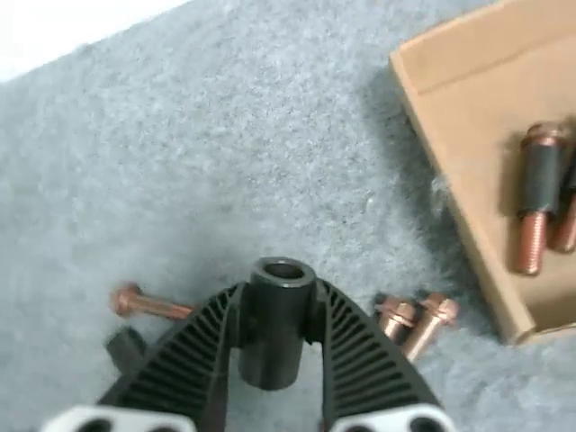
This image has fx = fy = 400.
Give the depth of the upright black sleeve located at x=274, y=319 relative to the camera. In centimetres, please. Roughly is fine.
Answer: Depth: 12 centimetres.
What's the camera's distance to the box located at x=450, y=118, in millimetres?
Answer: It's roughly 231 millimetres from the lens.
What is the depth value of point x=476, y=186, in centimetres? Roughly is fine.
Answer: I'd say 21 centimetres.
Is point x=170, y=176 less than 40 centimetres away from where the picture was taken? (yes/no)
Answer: Yes
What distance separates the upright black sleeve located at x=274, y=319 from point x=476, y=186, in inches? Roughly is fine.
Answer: The distance is about 6 inches.
